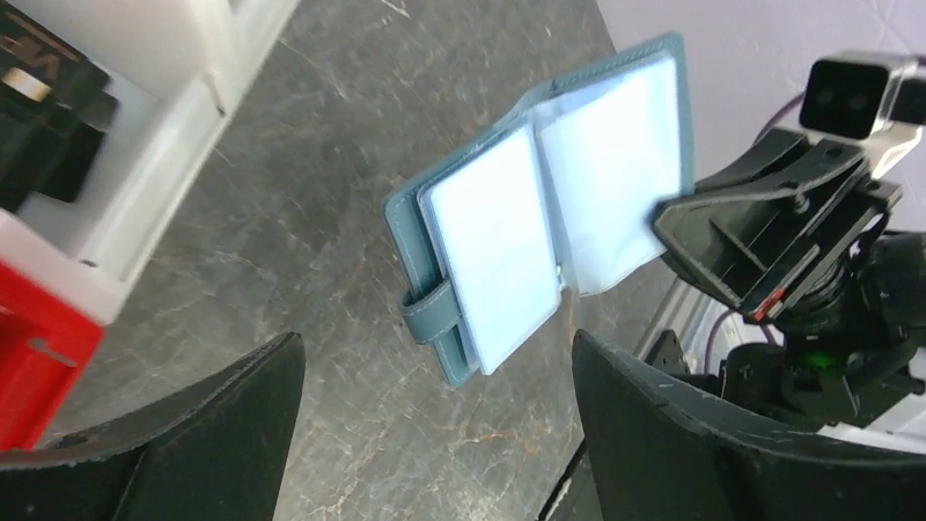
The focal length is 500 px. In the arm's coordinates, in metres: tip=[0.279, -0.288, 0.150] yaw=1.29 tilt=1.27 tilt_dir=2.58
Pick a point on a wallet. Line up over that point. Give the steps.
Wallet: at (519, 222)
Going straight down, the gripper lands at: (258, 375)
Offset right in the picture ~ 0.053 m
Offset up in the picture ~ 0.055 m
Picture right, in the arm's axes = (cos(yaw), sin(yaw)) = (cos(1.29), sin(1.29)) = (0.277, 0.961)
Picture up, in the arm's axes = (-sin(yaw), cos(yaw)) = (-0.961, 0.277)
Move = offset right * picture right + offset up * picture up = 0.053 * (0.277, 0.961) + 0.055 * (-0.961, 0.277) = (-0.038, 0.066) m
Target = tip + move = (0.279, -0.288) + (-0.038, 0.066) = (0.241, -0.222) m
Length of the move = sqrt((-0.038)**2 + 0.066**2) = 0.076 m
Already lined up (within 0.02 m)? 0.076 >= 0.02, so no
